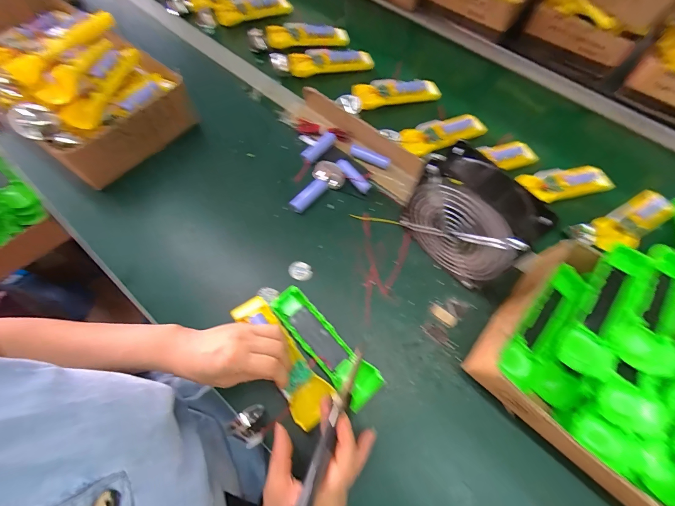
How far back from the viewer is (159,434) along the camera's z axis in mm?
228

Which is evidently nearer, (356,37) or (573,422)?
(573,422)

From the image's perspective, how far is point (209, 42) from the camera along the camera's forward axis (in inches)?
24.47

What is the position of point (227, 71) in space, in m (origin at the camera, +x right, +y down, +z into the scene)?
(-0.230, -0.380, 0.639)

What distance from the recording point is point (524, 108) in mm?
855

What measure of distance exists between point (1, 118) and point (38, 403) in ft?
1.599

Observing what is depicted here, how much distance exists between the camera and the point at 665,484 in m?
0.289

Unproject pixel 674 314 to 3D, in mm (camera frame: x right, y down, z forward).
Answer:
(379, 70, 342)

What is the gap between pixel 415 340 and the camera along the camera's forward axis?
0.400 m

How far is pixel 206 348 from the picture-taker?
307 millimetres

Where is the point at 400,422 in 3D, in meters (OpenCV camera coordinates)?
(0.074, 0.200, 0.357)

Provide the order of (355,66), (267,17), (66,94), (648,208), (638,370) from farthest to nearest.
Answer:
(267,17) > (355,66) > (648,208) > (66,94) > (638,370)

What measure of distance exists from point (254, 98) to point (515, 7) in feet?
1.952

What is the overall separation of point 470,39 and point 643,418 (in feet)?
2.723

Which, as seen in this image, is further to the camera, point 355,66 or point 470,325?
point 355,66

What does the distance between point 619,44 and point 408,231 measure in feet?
1.948

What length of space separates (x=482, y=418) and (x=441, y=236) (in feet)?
0.738

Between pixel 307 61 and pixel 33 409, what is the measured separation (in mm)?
629

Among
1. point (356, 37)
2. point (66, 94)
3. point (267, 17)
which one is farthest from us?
point (356, 37)

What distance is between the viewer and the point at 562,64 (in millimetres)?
715

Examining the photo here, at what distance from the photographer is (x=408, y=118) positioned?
627mm

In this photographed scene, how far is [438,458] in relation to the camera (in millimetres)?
346

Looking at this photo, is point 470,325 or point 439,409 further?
point 470,325
